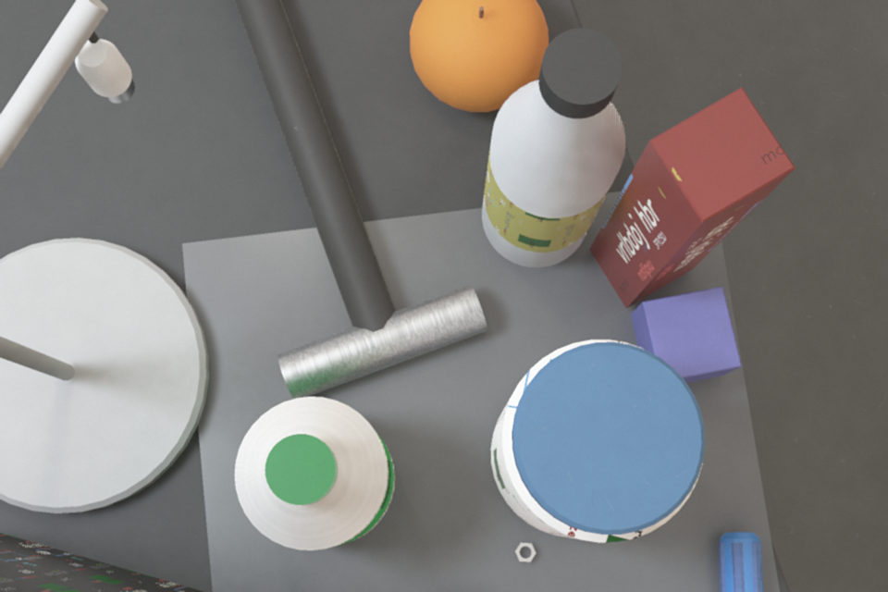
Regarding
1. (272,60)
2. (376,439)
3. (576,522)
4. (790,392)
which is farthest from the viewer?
(790,392)

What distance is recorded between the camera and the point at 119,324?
0.661m

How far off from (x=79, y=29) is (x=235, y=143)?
0.283 metres

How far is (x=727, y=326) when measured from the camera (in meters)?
0.633

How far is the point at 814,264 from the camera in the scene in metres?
1.575

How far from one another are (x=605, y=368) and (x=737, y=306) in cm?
109.2

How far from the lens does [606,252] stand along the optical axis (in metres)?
0.649

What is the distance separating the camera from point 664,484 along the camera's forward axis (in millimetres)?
509

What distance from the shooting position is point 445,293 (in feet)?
2.167

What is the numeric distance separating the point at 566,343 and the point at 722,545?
13.4 centimetres

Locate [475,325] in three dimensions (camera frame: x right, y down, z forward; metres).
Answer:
(0.017, 0.015, 0.653)

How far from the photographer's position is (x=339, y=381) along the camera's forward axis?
2.139 feet

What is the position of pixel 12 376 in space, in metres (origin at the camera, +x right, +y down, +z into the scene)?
(-0.230, 0.043, 0.656)

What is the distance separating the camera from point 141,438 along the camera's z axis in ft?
2.134

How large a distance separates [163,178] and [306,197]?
0.281 feet

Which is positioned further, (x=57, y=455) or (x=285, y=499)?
(x=57, y=455)

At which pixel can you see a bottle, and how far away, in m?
(314, 474), 0.521 m

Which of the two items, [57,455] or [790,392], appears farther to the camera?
[790,392]
